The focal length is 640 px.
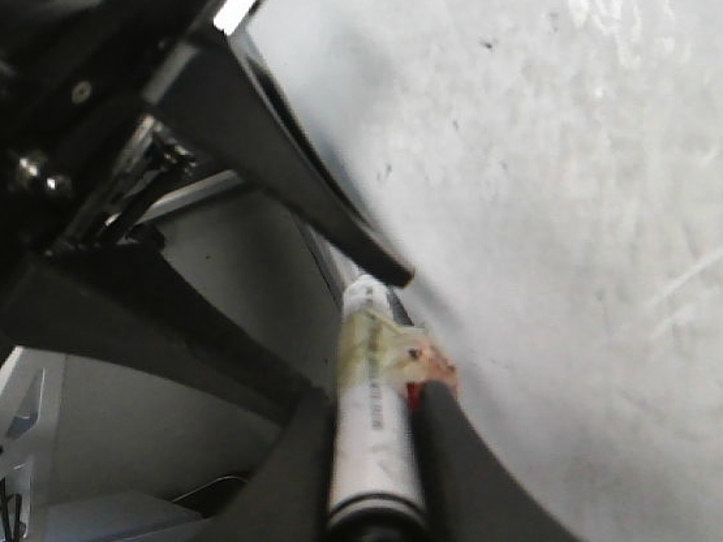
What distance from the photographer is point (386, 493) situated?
8.6cm

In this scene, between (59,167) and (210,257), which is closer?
(59,167)

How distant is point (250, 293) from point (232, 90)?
3.857 ft

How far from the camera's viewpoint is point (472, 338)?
21.4cm

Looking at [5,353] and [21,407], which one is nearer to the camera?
[5,353]

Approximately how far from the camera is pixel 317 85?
0.898 ft

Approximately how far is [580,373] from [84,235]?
0.142 metres

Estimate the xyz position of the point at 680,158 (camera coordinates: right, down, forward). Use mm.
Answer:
(83, -29, 165)

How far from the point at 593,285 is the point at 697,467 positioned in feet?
0.173

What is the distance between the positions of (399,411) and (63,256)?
9.0 cm

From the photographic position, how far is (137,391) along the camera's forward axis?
1.255 meters

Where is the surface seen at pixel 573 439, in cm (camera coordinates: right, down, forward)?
(6.2, 4.9, 18.8)

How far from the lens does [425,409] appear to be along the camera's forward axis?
101 millimetres

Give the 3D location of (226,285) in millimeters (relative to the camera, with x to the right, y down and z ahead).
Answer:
(-278, 31, 1312)

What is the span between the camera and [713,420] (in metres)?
0.161

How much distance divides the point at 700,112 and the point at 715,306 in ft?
0.161

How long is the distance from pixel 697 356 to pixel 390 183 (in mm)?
122

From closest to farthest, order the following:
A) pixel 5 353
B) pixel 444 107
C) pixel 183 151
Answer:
pixel 5 353
pixel 183 151
pixel 444 107

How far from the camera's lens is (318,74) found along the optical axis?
0.273 meters

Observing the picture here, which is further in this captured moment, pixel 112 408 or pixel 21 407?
pixel 112 408

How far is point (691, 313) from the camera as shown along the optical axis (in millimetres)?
164

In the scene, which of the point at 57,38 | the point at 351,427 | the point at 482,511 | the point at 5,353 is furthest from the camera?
the point at 5,353

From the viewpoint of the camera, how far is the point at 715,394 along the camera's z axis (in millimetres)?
160
